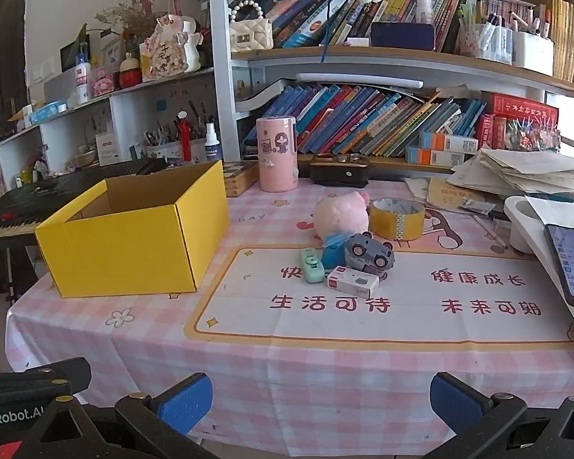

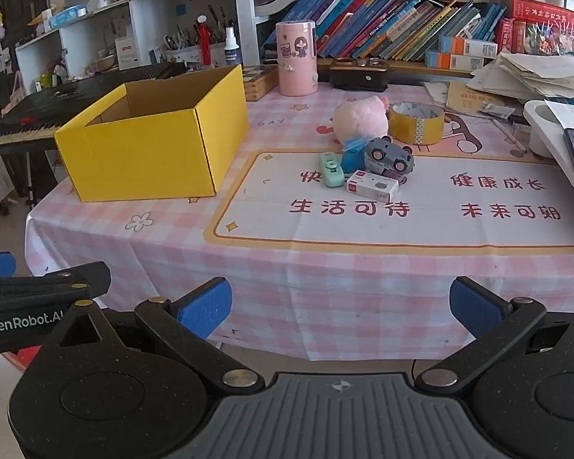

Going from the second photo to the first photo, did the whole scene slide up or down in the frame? down
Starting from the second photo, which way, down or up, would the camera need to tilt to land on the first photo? up
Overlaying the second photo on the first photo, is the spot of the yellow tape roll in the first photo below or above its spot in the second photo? below
